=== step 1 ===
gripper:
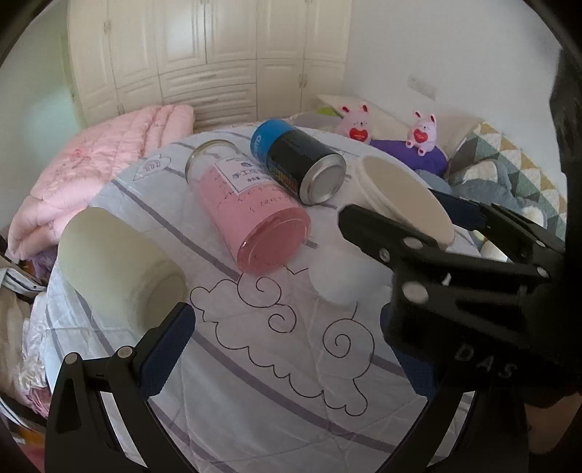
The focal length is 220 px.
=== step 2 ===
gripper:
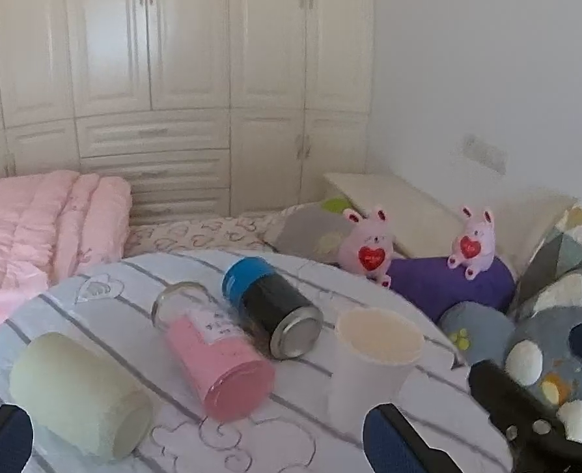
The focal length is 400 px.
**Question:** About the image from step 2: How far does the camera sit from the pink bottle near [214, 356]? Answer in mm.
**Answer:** 311

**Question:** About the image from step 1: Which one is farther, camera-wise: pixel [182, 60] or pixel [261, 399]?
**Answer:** pixel [182, 60]

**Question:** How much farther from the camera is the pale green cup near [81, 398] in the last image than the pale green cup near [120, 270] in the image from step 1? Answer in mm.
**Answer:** 131

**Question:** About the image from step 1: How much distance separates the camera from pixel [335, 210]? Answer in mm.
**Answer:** 244

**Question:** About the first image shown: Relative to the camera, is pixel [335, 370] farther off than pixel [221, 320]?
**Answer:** Nope.

